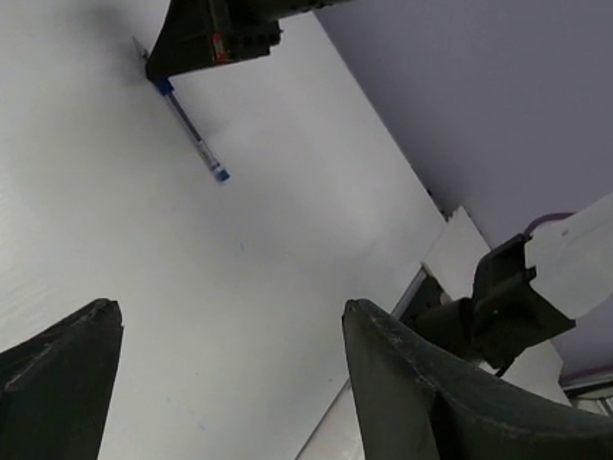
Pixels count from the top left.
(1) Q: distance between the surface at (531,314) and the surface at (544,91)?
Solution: roughly 0.351 m
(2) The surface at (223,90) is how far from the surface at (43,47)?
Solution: roughly 0.172 m
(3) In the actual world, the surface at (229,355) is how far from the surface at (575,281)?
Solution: roughly 0.265 m
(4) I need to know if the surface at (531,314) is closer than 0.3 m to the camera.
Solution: no
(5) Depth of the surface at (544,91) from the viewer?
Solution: roughly 0.701 m
